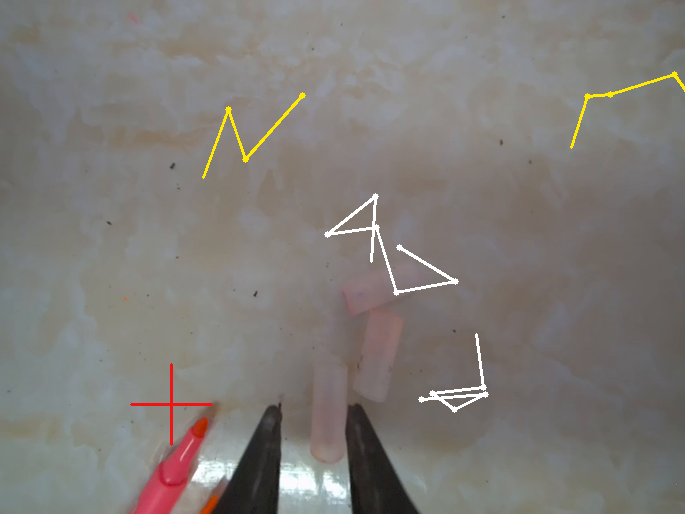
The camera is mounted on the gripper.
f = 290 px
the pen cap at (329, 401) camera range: 13.5 cm
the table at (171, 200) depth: 14.1 cm
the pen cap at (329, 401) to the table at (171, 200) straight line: 12.4 cm
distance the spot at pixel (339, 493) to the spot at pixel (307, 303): 8.2 cm
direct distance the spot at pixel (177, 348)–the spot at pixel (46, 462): 7.6 cm
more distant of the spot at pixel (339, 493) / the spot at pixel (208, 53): The spot at pixel (208, 53)
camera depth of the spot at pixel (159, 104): 14.8 cm
